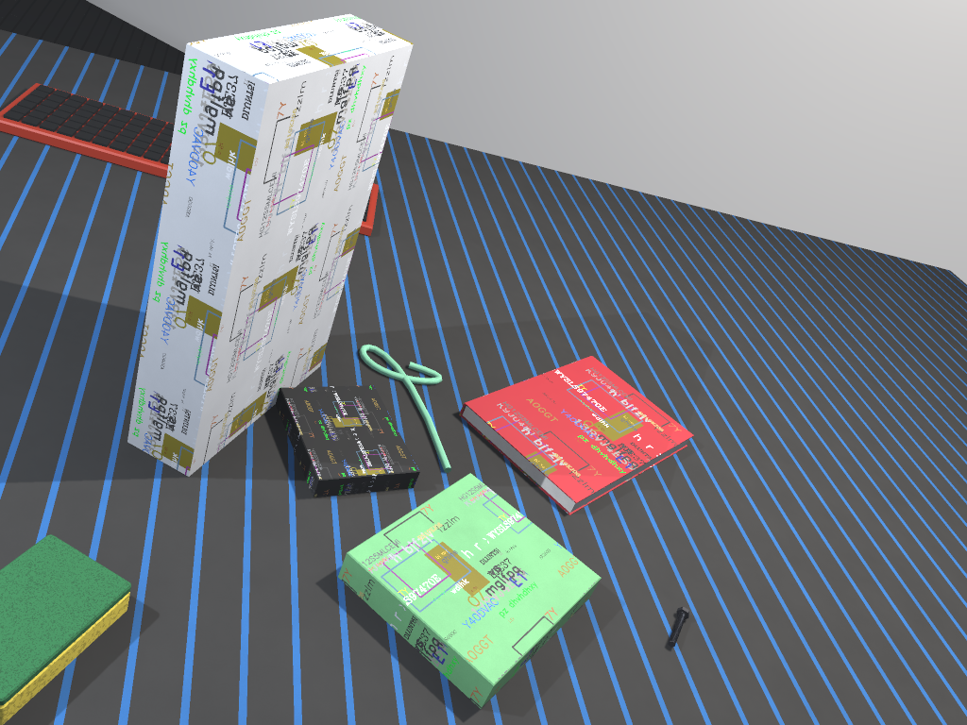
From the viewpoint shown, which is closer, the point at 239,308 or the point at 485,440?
the point at 239,308

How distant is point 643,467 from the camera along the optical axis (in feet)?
2.802

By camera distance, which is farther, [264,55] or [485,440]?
[485,440]

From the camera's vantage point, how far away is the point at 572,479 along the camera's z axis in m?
0.785

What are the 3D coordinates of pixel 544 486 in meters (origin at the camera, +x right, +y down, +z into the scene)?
(0.055, 0.111, 0.783)

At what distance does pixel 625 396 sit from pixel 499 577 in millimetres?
343

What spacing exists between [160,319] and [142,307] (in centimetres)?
22.7

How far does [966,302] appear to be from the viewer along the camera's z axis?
1.654 metres

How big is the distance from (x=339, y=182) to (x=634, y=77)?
2256 mm

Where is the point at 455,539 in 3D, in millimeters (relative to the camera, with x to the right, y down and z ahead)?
(-21, 134, 658)

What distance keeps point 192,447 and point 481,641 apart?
25.2 cm

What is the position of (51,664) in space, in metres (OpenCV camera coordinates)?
(-0.242, 0.169, 0.488)

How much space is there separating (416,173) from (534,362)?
448 millimetres

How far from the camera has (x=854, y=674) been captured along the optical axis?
28.56 inches

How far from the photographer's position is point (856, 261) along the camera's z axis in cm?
163.5

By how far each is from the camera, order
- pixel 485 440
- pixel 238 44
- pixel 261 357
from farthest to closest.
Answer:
pixel 485 440, pixel 261 357, pixel 238 44

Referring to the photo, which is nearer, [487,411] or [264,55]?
[264,55]

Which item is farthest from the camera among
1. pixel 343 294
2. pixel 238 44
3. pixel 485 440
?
pixel 343 294

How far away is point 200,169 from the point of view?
1.750ft

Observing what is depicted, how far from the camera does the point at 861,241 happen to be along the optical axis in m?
2.606

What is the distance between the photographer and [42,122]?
3.238 ft

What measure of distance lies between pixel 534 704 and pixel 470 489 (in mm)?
179

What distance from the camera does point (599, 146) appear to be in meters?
2.832
